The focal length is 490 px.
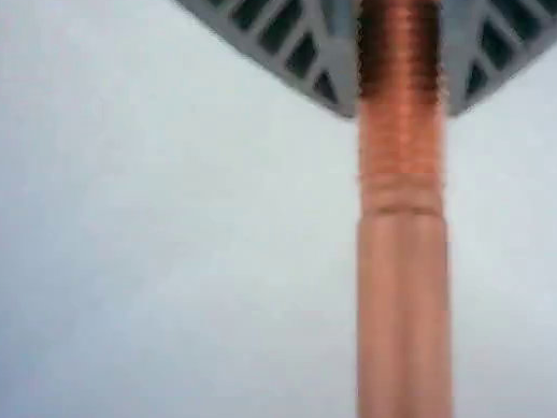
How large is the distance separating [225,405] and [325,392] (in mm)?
41

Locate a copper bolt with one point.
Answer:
(403, 305)

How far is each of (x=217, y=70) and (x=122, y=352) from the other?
0.386ft

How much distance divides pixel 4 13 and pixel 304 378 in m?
0.156

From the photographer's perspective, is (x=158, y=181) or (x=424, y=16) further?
(x=158, y=181)

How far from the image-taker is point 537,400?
18.2 cm

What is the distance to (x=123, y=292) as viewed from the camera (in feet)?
0.577

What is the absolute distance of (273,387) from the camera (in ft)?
0.624

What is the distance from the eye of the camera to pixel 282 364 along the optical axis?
0.185m

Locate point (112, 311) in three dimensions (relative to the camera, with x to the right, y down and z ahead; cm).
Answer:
(-6.2, 3.8, 18.0)

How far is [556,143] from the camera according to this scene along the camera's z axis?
138 millimetres

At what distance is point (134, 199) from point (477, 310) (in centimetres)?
11.8

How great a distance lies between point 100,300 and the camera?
178 millimetres

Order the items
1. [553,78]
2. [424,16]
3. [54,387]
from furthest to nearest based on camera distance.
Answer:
[54,387] → [553,78] → [424,16]

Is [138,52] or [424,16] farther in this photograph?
[138,52]

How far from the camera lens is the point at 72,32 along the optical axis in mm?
134

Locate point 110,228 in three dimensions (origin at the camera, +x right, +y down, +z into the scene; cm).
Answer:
(-5.7, 0.7, 16.3)

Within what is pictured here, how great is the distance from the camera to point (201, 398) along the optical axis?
0.645ft
